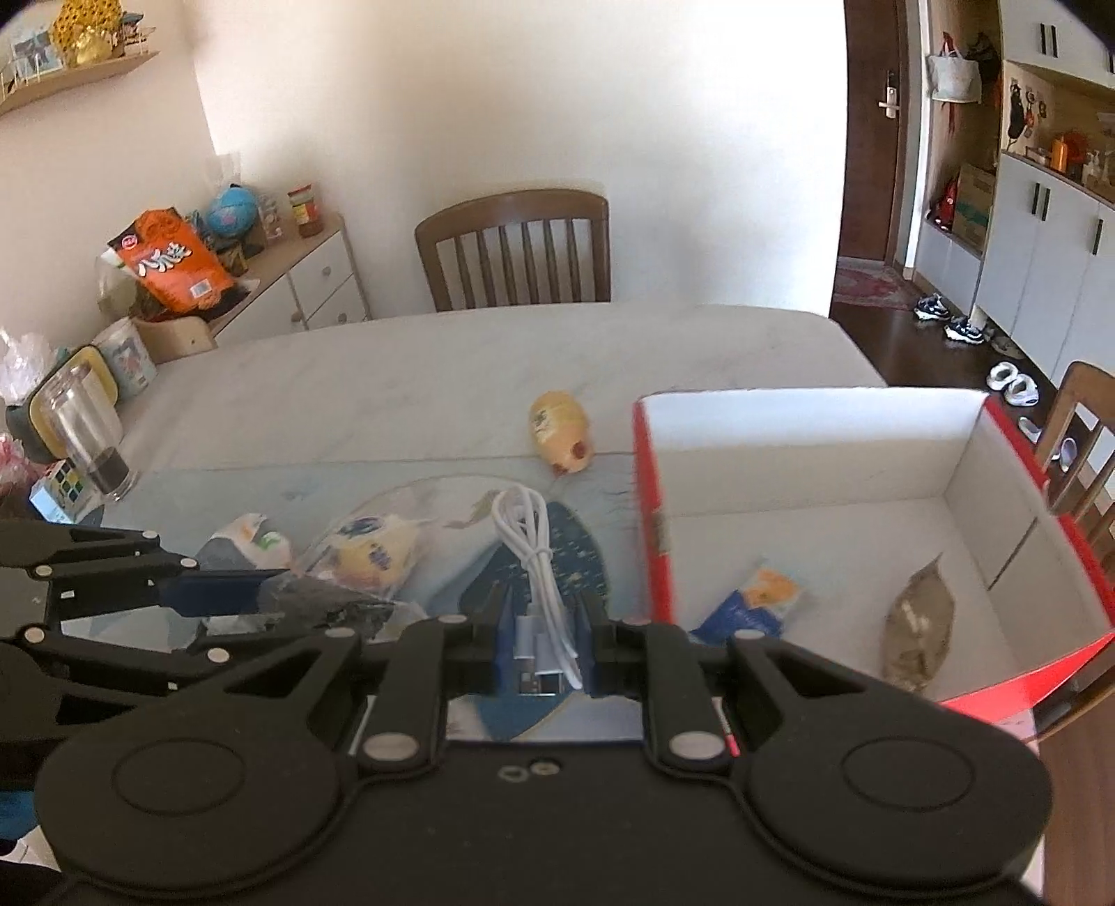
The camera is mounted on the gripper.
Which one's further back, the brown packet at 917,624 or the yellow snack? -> It's the yellow snack.
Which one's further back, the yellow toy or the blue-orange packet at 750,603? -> It's the yellow toy.
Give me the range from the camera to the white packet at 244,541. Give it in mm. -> Maybe 373 mm.
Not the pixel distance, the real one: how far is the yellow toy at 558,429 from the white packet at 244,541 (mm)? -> approx 275 mm
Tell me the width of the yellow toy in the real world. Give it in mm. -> I'd put it at 48 mm.
